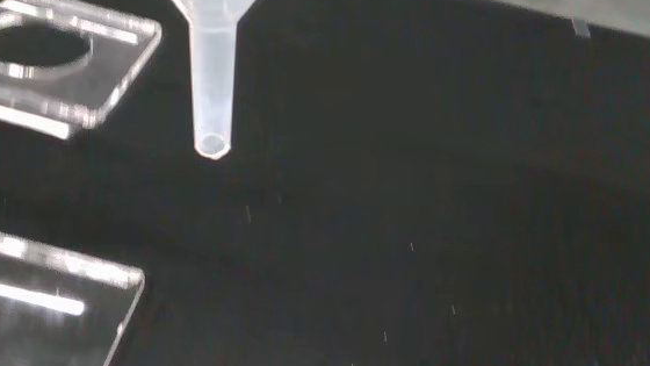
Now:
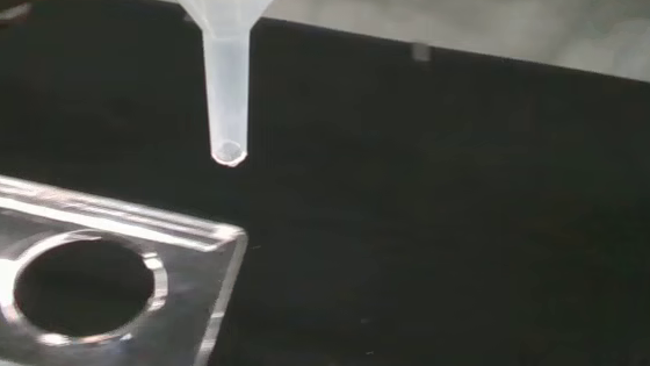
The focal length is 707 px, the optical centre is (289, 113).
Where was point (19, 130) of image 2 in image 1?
out of view
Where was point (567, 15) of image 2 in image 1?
out of view
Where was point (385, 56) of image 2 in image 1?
out of view
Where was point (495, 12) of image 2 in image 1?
out of view
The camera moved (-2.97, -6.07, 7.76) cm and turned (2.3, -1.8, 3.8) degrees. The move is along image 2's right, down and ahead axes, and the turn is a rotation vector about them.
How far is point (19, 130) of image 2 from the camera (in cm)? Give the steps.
Match in image 1: out of view, so can't triangulate
Depth by eye ≈ 59.1 cm
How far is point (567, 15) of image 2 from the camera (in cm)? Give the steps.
Match in image 1: out of view, so can't triangulate
Depth by eye ≈ 88.2 cm
